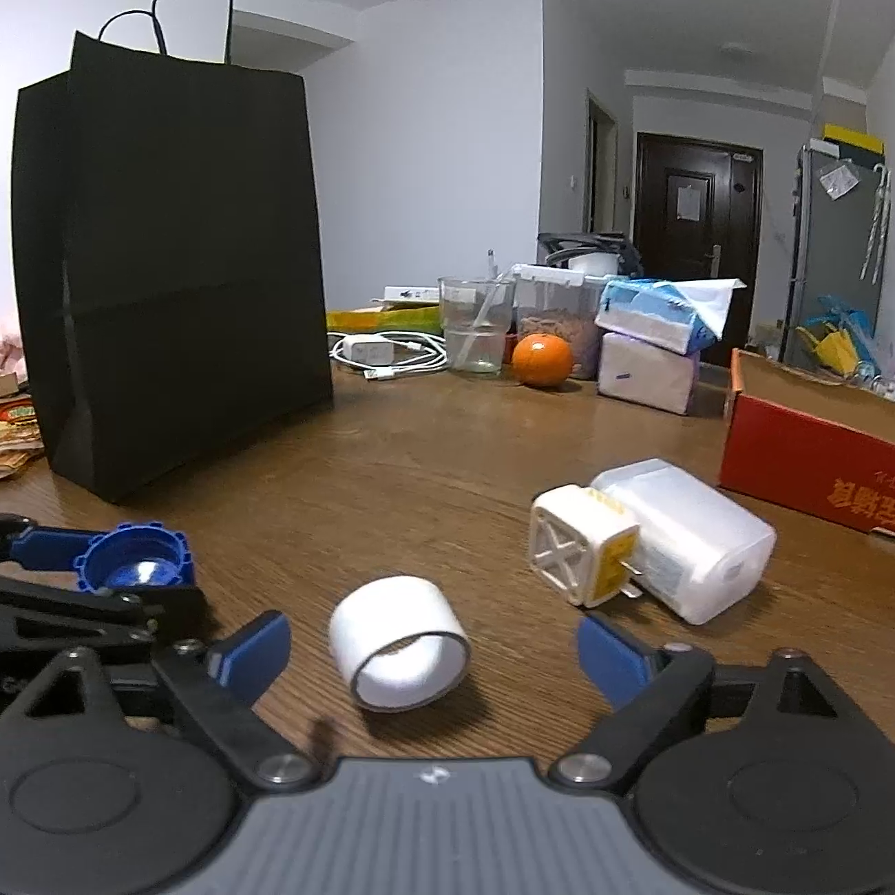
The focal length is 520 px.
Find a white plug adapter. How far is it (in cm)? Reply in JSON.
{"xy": [584, 555], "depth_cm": 21.0}
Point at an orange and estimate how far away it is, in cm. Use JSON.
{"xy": [542, 360], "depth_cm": 50.6}
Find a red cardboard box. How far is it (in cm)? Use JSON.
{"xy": [849, 469], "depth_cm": 26.7}
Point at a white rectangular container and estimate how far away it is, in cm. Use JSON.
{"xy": [697, 548], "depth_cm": 20.2}
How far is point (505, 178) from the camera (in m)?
2.411
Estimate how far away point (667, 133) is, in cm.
337.2
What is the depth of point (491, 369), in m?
0.557
